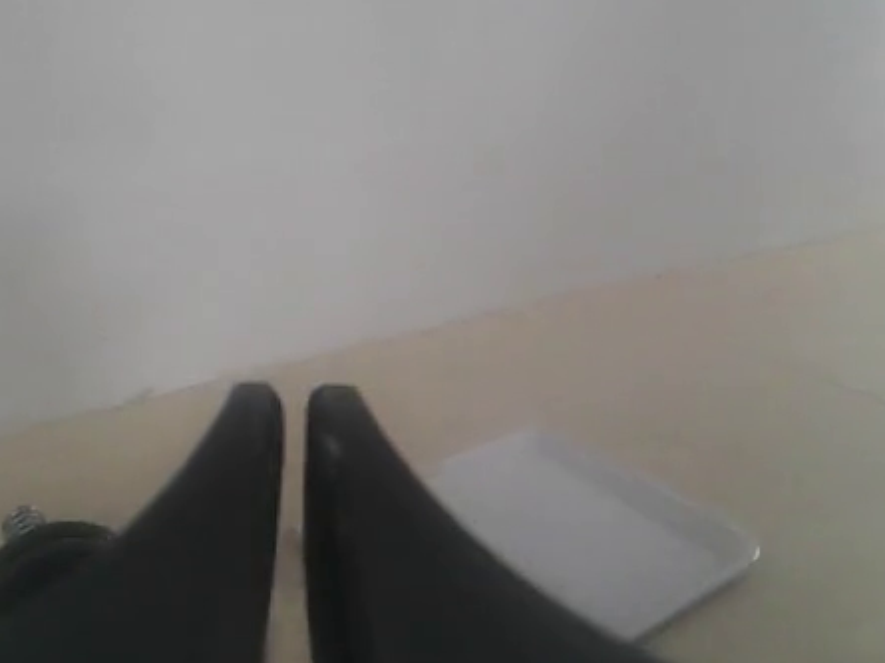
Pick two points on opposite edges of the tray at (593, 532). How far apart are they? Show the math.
Physical size ≈ 19.2 cm
Edges: (447, 460), (708, 595)
Size in the image = √((708 - 447)² + (595 - 460)²) = 294 px
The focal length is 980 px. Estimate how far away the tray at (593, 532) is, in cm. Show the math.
Depth = focal length × physical size / size in the image = 980 × 19.2 / 294 = 64.0 cm
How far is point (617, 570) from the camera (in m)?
0.60
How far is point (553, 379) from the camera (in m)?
0.84
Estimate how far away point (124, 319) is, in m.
0.77
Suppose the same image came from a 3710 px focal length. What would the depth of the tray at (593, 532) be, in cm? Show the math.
Depth = focal length × physical size / size in the image = 3710 × 19.2 / 294 = 242.3 cm
